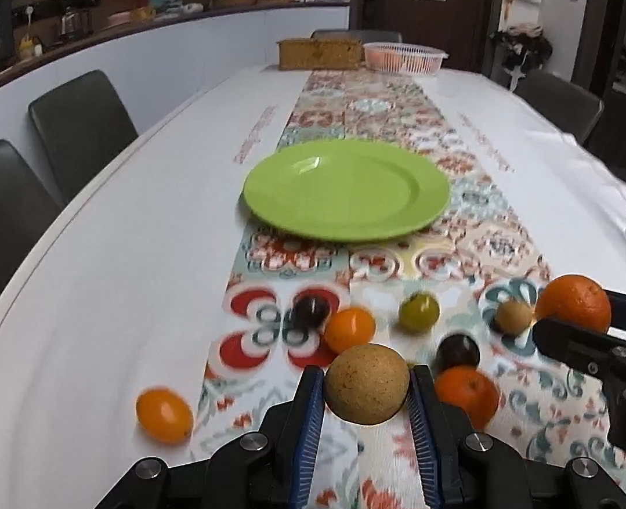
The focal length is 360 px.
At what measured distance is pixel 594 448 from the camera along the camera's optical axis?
0.487ft

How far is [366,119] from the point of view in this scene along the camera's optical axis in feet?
1.95

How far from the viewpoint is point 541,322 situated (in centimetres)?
13.2

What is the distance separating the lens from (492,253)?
0.30 meters

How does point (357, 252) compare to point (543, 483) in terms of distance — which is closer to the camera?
point (543, 483)

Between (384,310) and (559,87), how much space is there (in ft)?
2.78

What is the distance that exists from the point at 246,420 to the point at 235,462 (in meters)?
0.14

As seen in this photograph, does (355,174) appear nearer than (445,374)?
No

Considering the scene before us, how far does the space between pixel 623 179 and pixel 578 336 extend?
94.73 inches

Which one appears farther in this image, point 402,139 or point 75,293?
point 402,139

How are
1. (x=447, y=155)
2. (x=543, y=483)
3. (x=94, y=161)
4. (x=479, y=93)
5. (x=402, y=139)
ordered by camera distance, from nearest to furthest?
(x=543, y=483) < (x=447, y=155) < (x=402, y=139) < (x=479, y=93) < (x=94, y=161)

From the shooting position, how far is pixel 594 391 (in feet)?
0.59

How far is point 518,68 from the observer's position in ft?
5.59

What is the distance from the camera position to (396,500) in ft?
0.49

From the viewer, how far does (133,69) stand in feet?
3.96

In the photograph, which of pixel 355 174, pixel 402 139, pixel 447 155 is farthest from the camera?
pixel 402 139

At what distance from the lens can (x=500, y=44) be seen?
70.16 inches

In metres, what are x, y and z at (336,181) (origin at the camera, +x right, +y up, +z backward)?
(0.025, 0.084, -0.402)

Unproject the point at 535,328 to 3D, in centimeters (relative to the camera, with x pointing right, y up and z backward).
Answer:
(9.9, -3.2, -13.5)

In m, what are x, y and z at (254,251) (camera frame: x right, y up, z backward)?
(-0.053, 0.004, -0.319)

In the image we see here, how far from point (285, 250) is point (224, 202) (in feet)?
0.39

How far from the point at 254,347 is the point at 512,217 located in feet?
0.99

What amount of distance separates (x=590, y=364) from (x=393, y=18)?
8.307 ft
